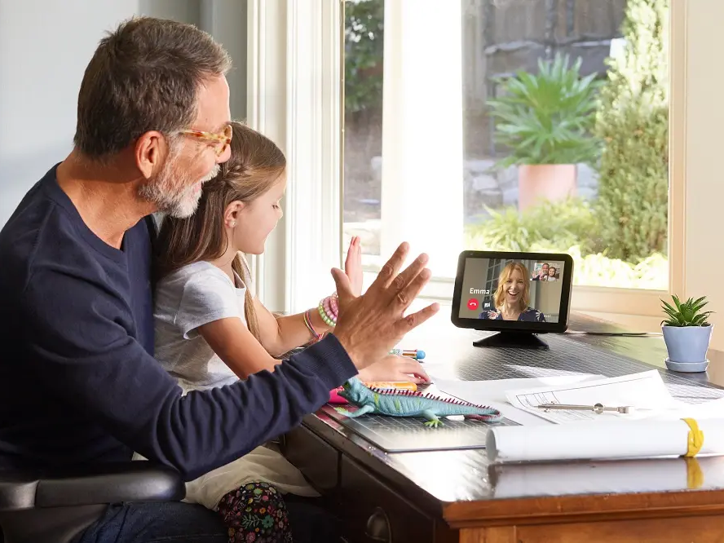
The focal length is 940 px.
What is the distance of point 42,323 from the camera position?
115cm

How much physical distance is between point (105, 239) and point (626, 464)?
2.55ft

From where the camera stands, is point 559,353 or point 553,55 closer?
point 559,353

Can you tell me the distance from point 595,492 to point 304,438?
2.11 feet

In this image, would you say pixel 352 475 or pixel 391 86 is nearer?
pixel 352 475

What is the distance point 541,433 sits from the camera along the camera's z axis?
102 centimetres

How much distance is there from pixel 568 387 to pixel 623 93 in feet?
4.99

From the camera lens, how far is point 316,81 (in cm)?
308

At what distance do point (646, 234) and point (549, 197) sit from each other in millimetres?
378

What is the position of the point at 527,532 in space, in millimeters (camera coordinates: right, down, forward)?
(163, 258, 928)

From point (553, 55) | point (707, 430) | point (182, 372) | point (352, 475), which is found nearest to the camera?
point (707, 430)

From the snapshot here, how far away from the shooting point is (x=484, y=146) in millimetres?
3056

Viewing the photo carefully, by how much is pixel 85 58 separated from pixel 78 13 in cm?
13

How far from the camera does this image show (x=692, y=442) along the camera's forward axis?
1032 mm

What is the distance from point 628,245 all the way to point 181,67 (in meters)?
1.69

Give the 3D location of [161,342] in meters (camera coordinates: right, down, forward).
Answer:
(-0.36, 0.13, 1.69)

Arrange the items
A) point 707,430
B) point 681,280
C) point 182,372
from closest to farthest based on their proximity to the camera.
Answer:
1. point 707,430
2. point 182,372
3. point 681,280

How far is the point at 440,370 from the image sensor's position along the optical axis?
5.33 ft

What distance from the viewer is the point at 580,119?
280 cm

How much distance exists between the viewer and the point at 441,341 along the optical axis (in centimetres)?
198

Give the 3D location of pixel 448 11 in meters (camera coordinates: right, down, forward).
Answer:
(0.29, -0.86, 3.09)

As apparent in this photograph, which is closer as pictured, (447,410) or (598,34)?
(447,410)

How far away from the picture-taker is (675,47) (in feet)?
7.82
